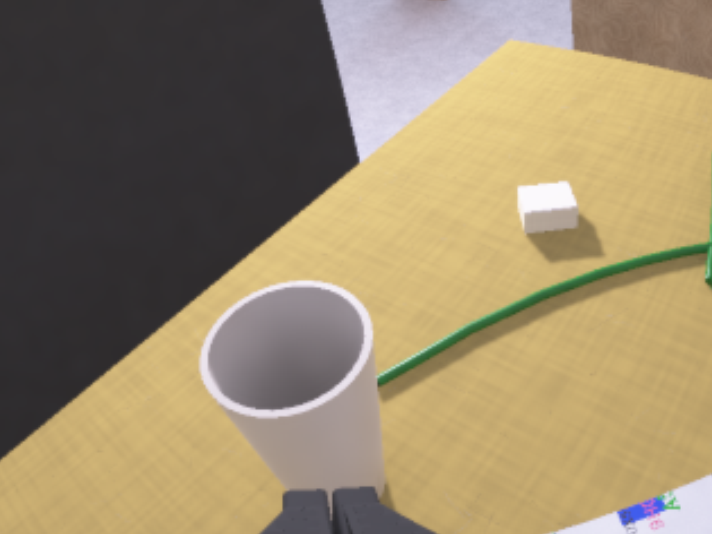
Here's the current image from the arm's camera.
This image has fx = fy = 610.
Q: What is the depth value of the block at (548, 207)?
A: approximately 39.2 cm
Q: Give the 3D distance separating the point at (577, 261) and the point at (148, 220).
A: approximately 52.1 cm
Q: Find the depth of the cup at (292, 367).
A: approximately 27.0 cm
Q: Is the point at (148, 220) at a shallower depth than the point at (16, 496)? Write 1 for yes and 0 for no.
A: 0
